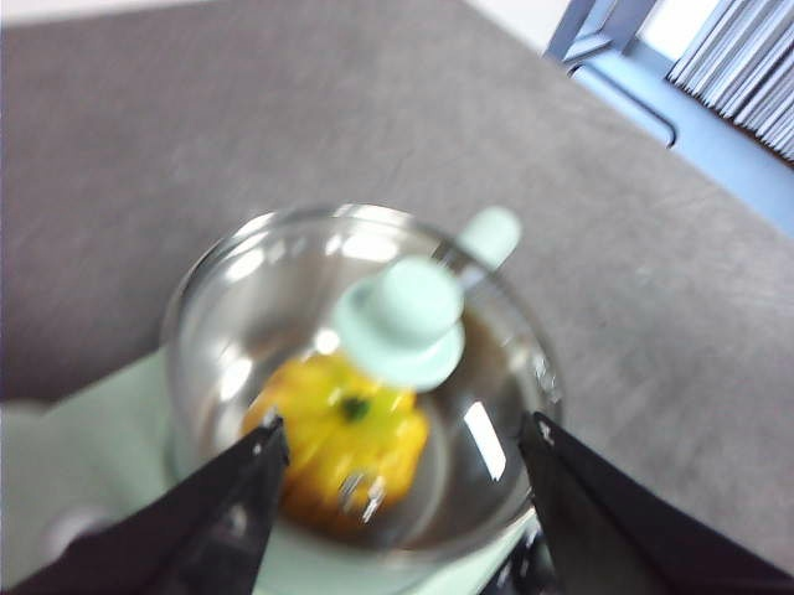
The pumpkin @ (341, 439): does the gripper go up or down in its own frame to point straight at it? It's down.
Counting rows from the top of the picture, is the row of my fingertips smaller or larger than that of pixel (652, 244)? The row number is larger for the fingertips.
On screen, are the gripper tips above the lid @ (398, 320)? No.
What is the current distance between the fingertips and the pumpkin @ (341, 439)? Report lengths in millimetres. Something like 121 millimetres.
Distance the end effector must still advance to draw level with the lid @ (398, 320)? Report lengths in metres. Around 0.068 metres forward.
